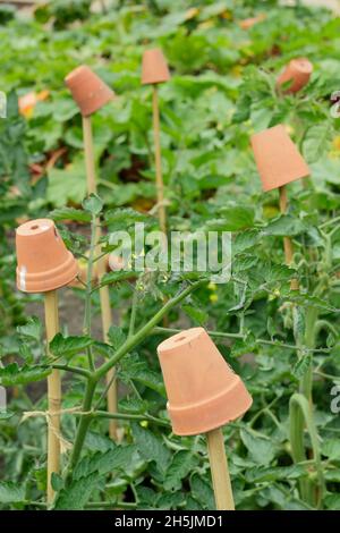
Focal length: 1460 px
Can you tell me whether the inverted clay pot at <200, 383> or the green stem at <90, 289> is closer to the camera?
The inverted clay pot.
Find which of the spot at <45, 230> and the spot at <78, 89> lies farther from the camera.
The spot at <78, 89>.
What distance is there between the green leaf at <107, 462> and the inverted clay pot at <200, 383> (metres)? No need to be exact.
0.2 m.
